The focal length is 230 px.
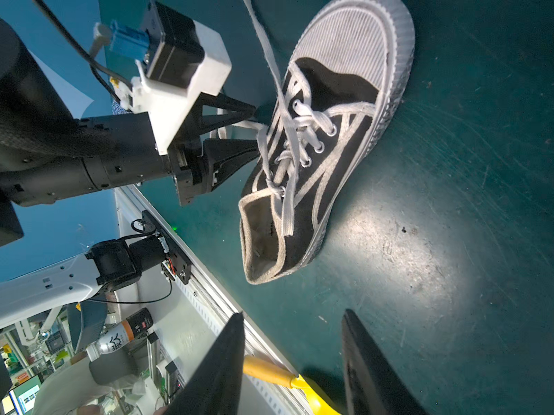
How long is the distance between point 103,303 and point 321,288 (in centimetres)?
79.6

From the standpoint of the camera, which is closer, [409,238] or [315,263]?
[409,238]

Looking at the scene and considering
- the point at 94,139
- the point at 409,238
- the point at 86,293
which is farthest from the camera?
the point at 86,293

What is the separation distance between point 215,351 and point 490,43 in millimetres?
209

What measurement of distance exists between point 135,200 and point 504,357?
2.367 ft

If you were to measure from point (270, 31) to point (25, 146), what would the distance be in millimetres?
210

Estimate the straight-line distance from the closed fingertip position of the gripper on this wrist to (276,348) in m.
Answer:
0.334

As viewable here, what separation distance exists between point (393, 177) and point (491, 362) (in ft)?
0.516

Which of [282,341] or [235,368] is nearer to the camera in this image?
[235,368]

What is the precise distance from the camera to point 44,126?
0.461 feet

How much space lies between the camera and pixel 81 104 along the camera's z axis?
57.2 cm

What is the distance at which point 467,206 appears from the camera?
16.4cm

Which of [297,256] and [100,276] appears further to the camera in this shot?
[100,276]

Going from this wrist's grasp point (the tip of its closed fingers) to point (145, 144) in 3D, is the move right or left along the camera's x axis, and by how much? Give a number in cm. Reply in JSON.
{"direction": "left", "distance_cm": 10.8}

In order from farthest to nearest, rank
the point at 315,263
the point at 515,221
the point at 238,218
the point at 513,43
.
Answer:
the point at 238,218
the point at 315,263
the point at 515,221
the point at 513,43

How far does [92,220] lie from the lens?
0.750 meters

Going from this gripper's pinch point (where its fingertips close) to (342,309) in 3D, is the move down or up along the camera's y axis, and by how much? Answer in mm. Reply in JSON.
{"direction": "down", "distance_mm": 65}

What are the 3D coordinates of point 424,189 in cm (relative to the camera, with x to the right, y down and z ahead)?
(11.8, -1.4, 17.9)

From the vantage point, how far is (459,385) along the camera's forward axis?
0.691 ft

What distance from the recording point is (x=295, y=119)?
181mm

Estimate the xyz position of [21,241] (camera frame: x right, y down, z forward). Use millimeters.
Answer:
(-659, 79, 651)

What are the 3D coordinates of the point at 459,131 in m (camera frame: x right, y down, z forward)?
(0.128, -0.050, 0.153)

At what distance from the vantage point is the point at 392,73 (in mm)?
142

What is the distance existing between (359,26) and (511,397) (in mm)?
286

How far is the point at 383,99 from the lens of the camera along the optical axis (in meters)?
0.150

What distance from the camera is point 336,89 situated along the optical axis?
0.537 ft

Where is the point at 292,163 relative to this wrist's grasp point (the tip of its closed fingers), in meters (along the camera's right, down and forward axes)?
(0.009, -0.076, 0.085)
